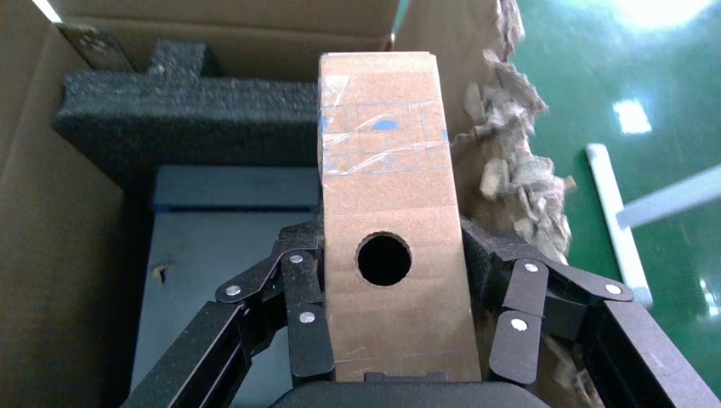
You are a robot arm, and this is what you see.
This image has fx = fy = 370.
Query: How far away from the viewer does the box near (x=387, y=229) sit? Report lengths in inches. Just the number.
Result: 5.1
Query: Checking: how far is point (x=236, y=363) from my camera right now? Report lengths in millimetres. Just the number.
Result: 96
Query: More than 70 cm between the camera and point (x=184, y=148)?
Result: no
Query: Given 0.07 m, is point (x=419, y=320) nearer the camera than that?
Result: no
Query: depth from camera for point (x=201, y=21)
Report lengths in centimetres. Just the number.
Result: 30.9
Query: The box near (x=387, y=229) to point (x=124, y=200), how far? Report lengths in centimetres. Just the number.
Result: 35.7
